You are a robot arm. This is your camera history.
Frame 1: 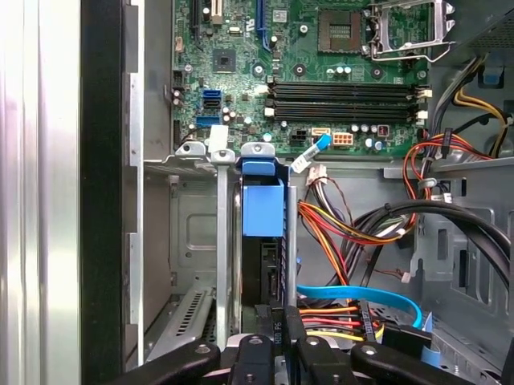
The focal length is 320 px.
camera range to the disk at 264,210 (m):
0.16
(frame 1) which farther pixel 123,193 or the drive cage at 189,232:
drive cage at 189,232
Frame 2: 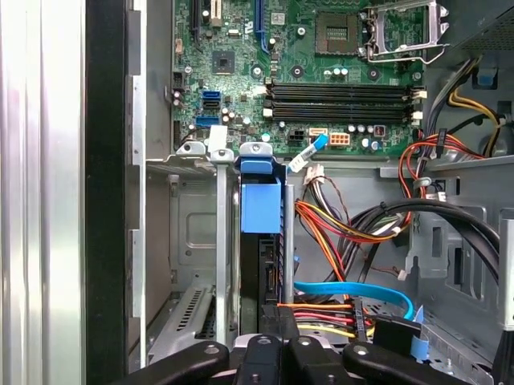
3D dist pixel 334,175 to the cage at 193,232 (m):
0.15
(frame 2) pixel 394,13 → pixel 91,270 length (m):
0.35
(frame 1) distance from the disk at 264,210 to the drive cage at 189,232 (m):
0.17
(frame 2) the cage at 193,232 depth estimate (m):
0.33
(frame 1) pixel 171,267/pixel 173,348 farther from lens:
pixel 171,267
